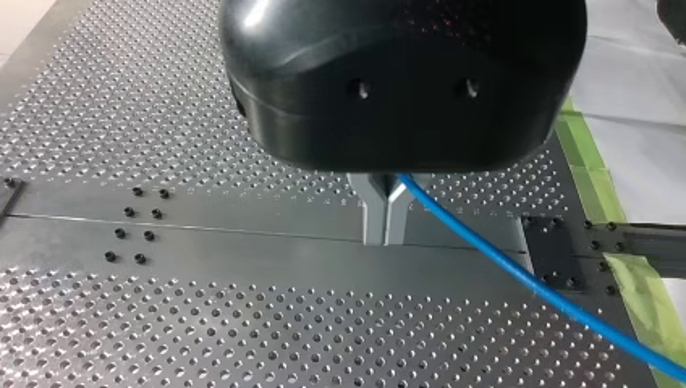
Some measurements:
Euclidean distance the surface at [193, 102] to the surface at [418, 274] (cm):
39
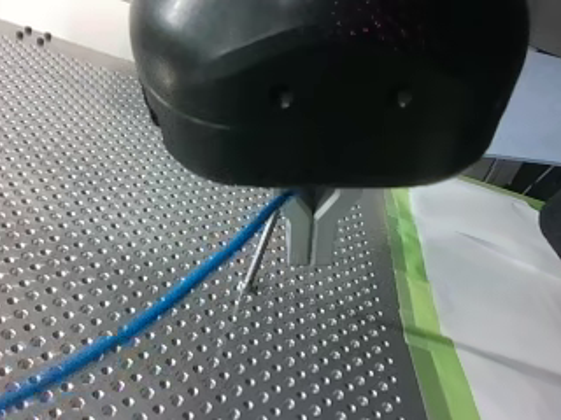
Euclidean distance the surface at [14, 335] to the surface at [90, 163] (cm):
25
